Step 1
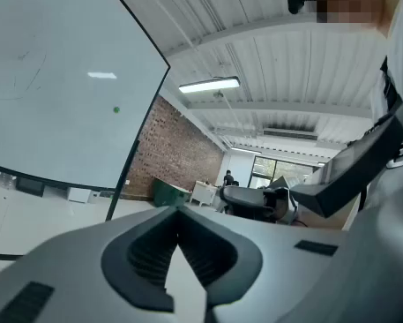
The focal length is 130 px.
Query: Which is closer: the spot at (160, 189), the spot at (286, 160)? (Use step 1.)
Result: the spot at (160, 189)
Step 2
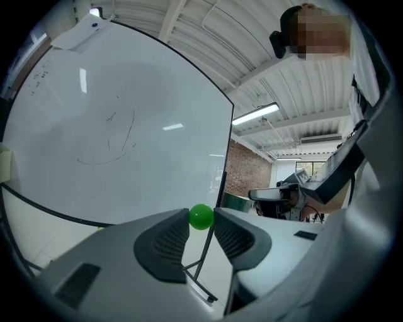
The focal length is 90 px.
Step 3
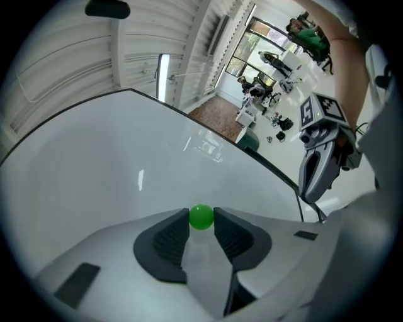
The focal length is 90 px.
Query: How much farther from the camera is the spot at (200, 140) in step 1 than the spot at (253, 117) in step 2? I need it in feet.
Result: 10.6 ft
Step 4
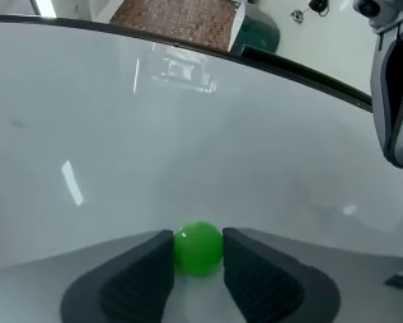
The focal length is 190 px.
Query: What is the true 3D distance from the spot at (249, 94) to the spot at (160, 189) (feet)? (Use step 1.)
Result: 11.2 ft
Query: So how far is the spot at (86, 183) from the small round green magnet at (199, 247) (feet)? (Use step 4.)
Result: 0.3 ft
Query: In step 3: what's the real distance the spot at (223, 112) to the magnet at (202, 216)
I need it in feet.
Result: 18.4 ft
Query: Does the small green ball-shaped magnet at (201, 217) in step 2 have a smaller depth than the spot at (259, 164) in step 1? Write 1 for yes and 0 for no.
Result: 1
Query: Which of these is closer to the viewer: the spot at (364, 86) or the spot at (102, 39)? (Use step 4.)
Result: the spot at (102, 39)
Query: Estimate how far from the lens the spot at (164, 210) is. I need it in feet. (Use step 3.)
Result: 0.5 ft
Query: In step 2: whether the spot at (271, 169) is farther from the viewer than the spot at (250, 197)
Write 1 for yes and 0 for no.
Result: 1
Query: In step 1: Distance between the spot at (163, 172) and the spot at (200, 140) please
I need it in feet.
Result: 7.0 ft
